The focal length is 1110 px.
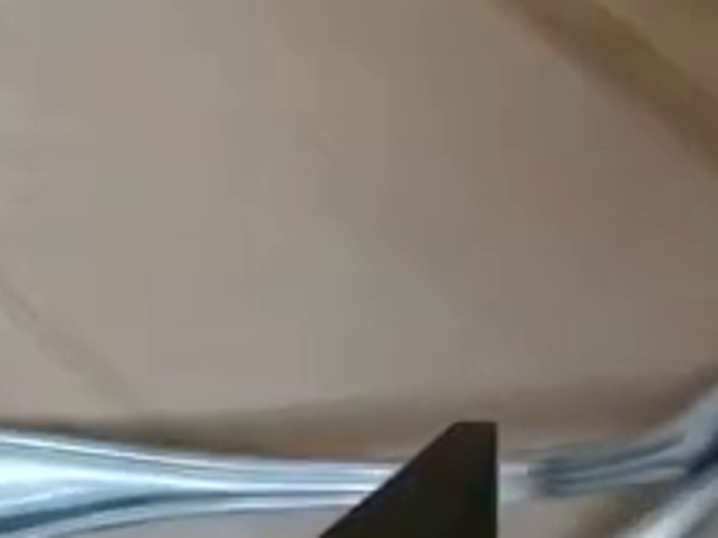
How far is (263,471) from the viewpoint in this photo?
0.520ft

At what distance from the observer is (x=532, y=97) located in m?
0.126

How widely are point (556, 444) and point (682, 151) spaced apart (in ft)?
0.140

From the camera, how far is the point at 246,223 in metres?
0.145

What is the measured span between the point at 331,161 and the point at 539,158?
0.026m

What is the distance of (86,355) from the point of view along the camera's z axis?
0.163m

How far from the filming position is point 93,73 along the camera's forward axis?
0.145m

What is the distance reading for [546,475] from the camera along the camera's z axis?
144 mm

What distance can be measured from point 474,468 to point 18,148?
0.296 feet

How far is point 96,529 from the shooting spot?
17.5 cm

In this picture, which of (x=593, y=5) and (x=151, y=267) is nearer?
(x=593, y=5)

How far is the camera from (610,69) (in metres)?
0.121

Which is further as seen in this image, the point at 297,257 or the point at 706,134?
the point at 297,257

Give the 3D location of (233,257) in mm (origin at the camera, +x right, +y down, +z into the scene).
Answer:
(-16, -2, 148)

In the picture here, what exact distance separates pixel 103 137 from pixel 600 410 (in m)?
0.073

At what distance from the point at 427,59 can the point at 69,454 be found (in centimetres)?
8.3

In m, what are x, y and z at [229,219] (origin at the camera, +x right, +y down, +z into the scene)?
(-0.016, -0.006, 0.146)

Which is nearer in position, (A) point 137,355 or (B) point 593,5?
(B) point 593,5

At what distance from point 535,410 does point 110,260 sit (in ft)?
0.200

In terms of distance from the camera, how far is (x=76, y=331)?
162 mm

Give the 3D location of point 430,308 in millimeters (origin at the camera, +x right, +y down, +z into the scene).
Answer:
(10, 5, 141)
